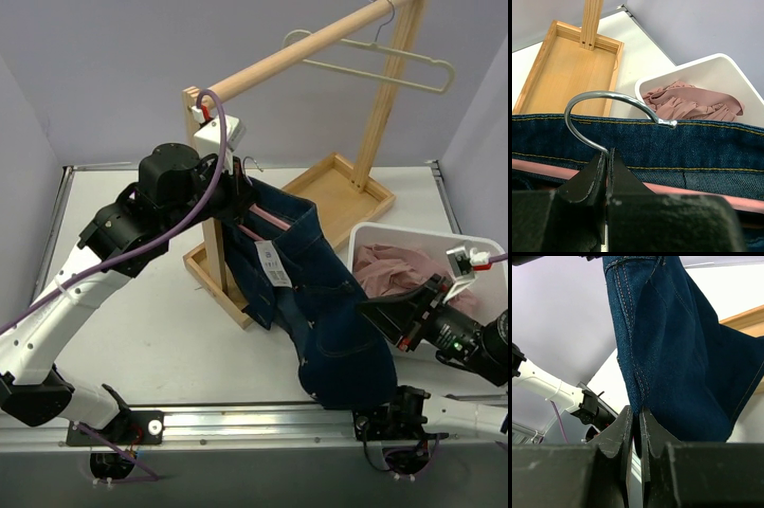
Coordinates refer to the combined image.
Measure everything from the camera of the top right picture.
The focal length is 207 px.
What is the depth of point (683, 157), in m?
0.17
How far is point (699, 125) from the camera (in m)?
0.16
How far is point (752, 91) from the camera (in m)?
0.57
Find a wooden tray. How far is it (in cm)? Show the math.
Position in the image: (570, 68)
Edges: (539, 50), (615, 84)
Size in pixels = sqrt((615 - 539)^2 + (84 - 50)^2) = 83 px
Real size ≈ 23.9 cm
Depth = focal length * real size / size in pixels = 207 * 23.9 / 83 = 59.6 cm
